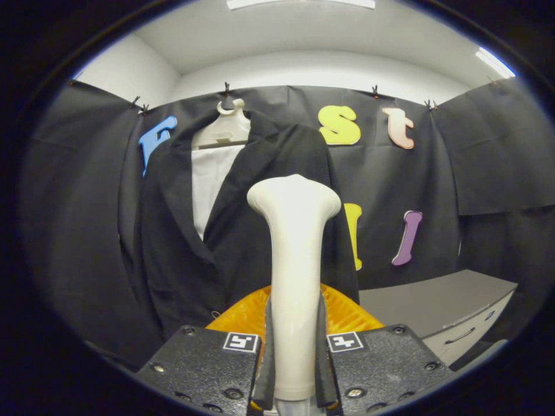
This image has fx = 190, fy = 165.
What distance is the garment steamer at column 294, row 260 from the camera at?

roughly 11.8 cm

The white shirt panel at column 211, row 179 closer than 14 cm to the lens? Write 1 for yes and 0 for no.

0

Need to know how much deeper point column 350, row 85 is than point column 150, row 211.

roughly 47.8 cm

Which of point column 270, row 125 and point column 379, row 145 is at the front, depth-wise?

point column 270, row 125

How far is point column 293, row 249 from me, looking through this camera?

roughly 12.2 cm

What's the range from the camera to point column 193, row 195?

roughly 31.8 cm

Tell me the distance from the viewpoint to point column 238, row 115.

roughly 36.3 cm

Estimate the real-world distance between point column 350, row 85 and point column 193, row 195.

roughly 107.3 cm

